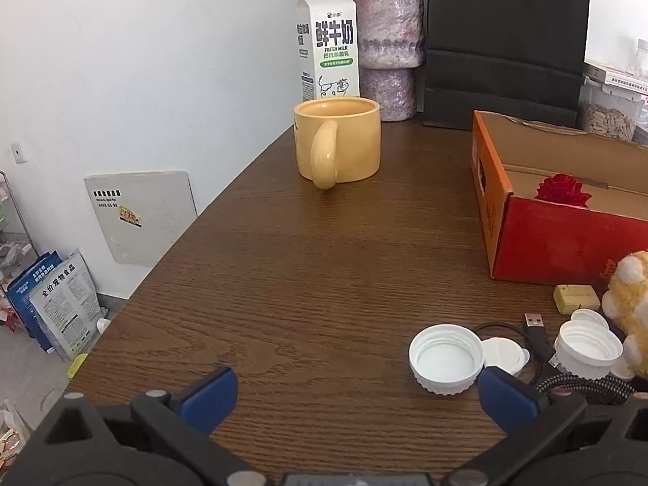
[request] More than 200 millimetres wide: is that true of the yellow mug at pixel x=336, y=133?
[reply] No.
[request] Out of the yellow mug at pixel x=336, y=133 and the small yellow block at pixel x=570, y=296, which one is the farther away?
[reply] The yellow mug.
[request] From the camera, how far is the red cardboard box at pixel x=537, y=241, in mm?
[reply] About 239 millimetres.
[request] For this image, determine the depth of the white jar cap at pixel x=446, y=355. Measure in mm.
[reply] About 198 millimetres.
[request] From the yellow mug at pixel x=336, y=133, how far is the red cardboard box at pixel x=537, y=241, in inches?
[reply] About 8.4 inches.
